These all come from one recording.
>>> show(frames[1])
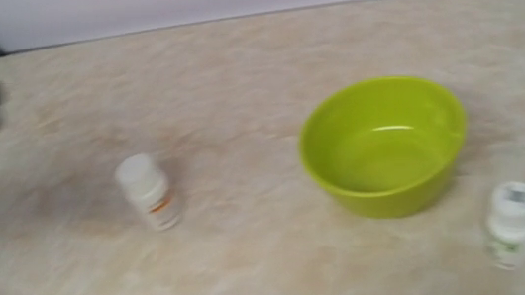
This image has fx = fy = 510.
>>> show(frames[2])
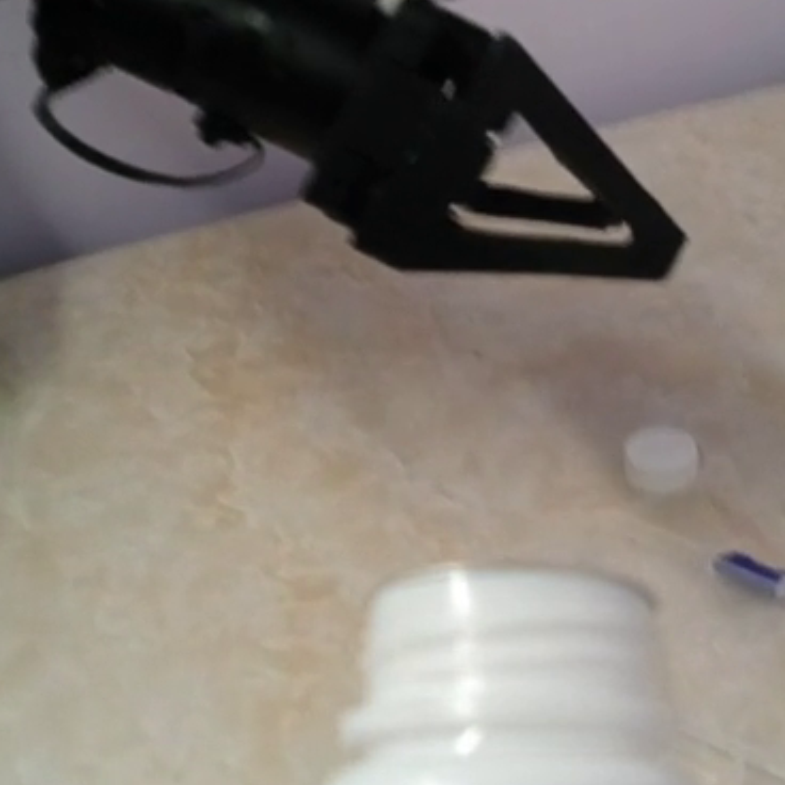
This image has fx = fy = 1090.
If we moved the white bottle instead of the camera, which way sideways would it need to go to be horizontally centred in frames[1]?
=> right
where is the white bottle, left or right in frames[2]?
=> right
